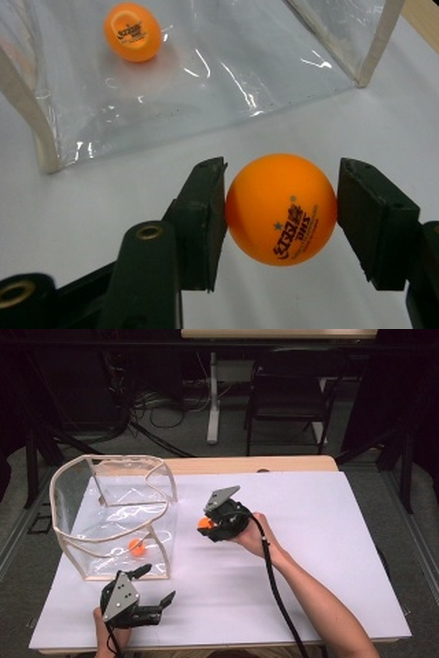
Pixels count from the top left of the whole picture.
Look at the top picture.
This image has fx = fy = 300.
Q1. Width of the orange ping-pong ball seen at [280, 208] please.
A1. 31 mm wide.

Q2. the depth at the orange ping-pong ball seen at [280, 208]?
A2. Close to 76 mm.

